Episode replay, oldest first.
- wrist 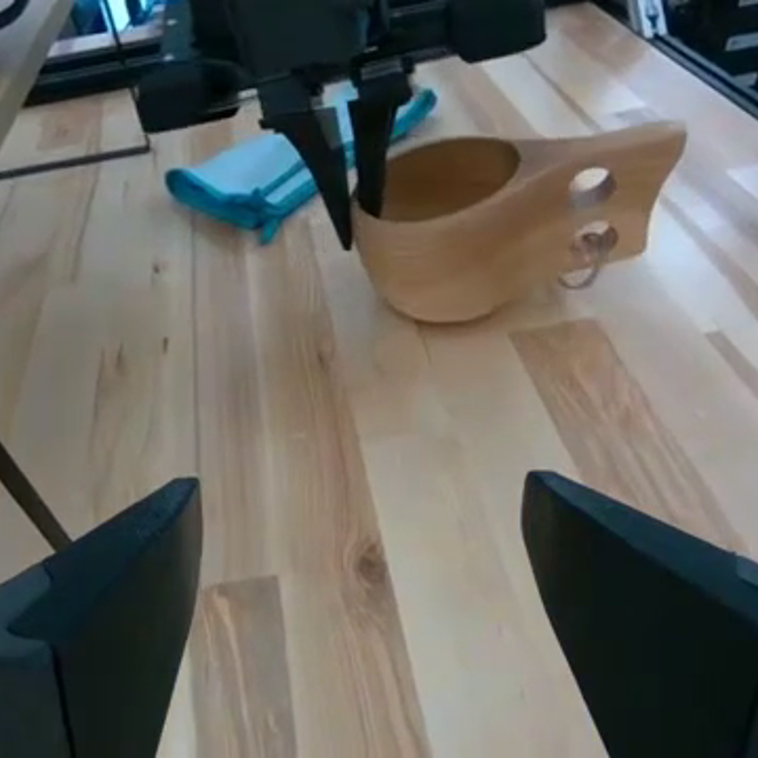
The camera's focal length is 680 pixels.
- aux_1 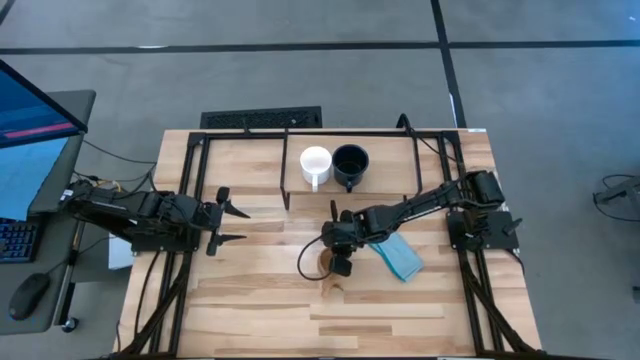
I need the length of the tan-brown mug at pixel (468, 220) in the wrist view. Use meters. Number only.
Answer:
0.142
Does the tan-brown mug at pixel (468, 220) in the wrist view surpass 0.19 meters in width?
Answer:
no
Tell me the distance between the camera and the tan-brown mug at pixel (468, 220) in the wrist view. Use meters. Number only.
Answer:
0.311
